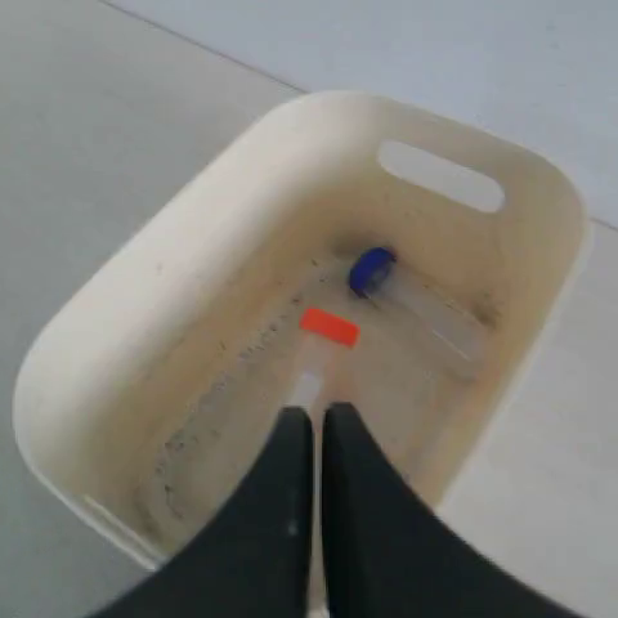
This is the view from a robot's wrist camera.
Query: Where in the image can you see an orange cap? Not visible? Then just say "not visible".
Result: <331, 328>
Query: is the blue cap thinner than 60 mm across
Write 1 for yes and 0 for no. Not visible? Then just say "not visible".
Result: 1.
